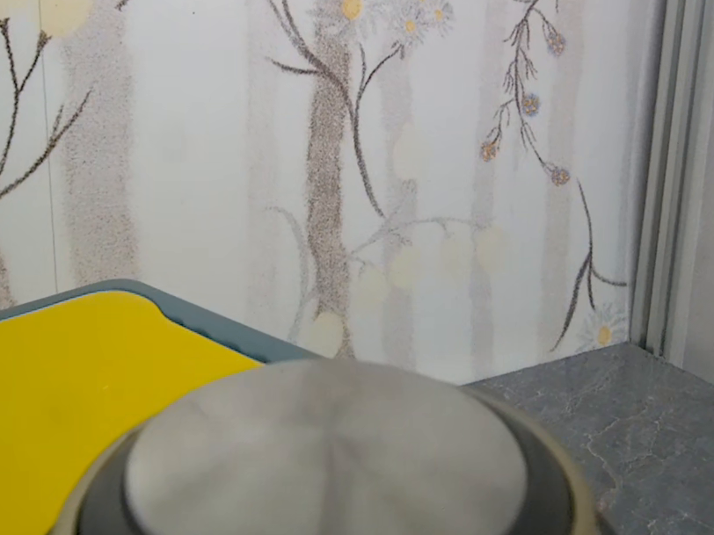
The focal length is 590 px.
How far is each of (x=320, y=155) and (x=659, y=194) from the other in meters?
0.398

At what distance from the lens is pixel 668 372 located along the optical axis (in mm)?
571

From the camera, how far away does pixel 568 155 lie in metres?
0.596

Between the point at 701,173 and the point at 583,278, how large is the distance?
0.164 m

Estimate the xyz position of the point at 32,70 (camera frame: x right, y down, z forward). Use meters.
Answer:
(-0.212, -0.121, 0.364)

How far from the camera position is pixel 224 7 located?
41.0cm

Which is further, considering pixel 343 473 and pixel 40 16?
pixel 40 16

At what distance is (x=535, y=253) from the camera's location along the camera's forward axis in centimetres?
60.7

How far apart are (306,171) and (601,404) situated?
0.302 m

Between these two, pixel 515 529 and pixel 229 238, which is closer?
pixel 515 529

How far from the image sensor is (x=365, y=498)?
0.075 meters

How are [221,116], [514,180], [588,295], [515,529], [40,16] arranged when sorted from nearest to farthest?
1. [515,529]
2. [40,16]
3. [221,116]
4. [514,180]
5. [588,295]

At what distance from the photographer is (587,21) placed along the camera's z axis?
566 millimetres

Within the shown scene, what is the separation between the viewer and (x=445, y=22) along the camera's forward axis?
1.634 feet

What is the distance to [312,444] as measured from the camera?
0.084 meters

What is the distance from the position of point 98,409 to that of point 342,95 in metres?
0.328

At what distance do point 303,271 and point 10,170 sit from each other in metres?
0.226

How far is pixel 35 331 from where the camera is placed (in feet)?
0.841

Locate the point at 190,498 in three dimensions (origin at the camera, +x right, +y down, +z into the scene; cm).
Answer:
(-2.0, 2.5, 7.5)

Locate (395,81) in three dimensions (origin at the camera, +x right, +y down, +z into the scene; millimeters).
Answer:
(33, -151, 490)

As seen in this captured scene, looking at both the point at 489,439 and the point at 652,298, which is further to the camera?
the point at 652,298

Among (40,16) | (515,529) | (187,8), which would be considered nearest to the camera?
(515,529)

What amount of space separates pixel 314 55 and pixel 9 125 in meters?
0.223
